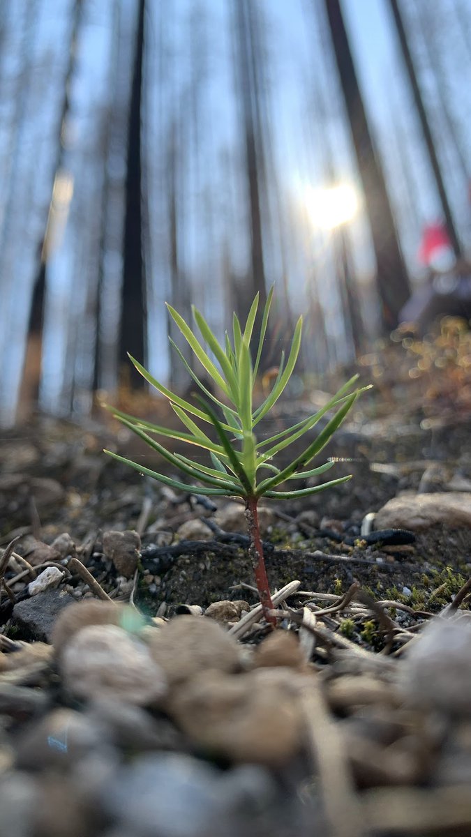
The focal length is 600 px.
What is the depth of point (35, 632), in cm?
11.8
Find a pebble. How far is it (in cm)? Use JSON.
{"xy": [242, 715], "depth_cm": 6.8}
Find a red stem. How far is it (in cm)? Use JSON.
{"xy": [259, 557], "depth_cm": 11.0}
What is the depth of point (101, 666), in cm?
7.6
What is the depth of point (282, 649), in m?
0.083
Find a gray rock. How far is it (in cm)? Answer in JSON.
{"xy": [111, 666], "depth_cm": 7.6}
